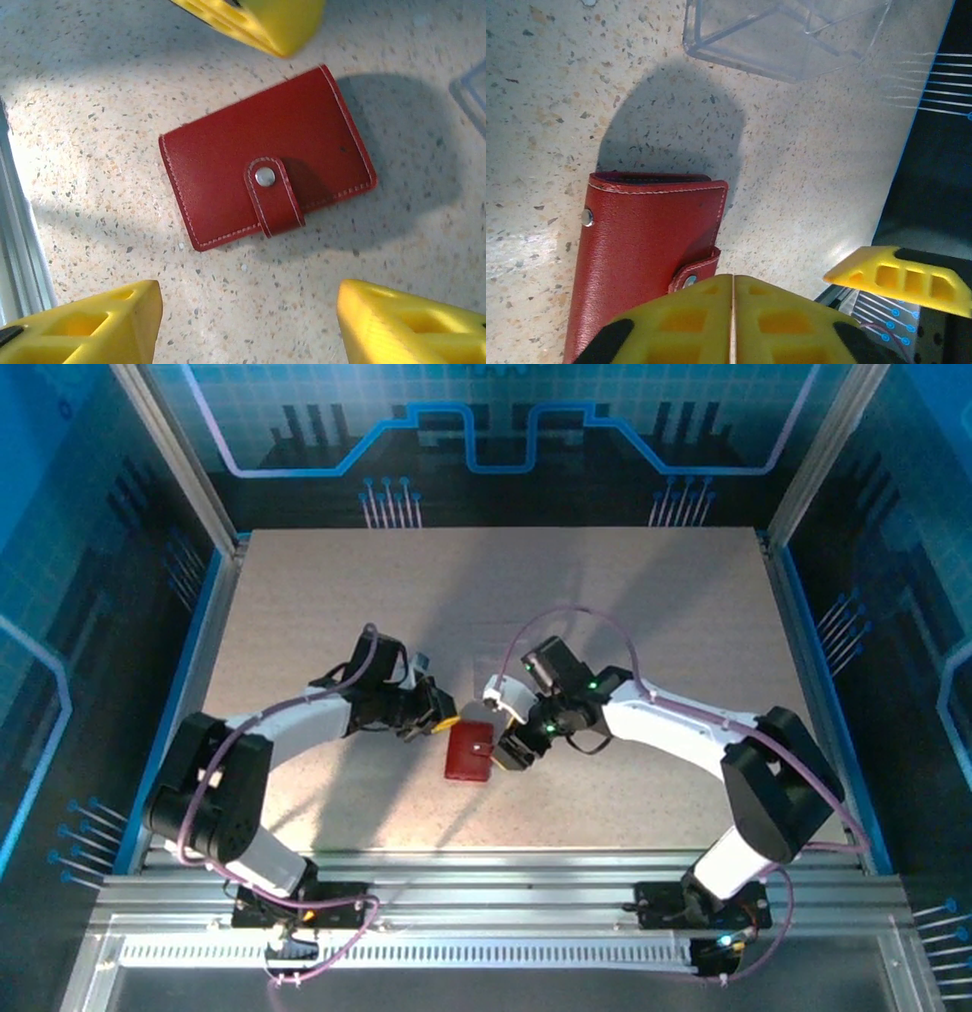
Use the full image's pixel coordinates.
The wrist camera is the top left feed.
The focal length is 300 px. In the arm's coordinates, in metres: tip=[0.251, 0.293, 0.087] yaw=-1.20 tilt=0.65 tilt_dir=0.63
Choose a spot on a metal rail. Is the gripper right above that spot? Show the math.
Metal rail: at (19, 250)
Spot straight below the gripper: (275, 268)
Error right in the picture: about -0.182 m
Error up in the picture: about 0.010 m
Picture right, in the arm's axes = (cos(yaw), sin(yaw)) = (cos(-1.20), sin(-1.20)) = (0.362, -0.932)
Picture up, in the arm's axes = (-sin(yaw), cos(yaw)) = (0.932, 0.362)
Move = error right * picture right + error up * picture up = -0.182 * (0.362, -0.932) + 0.010 * (0.932, 0.362) = (-0.057, 0.173) m
New position = tip + move = (0.251, 0.293) + (-0.057, 0.173) = (0.194, 0.466) m
Length of the move = sqrt((-0.057)^2 + 0.173^2) = 0.182 m
Lined up (within 0.02 m)? 0.182 >= 0.02, so no
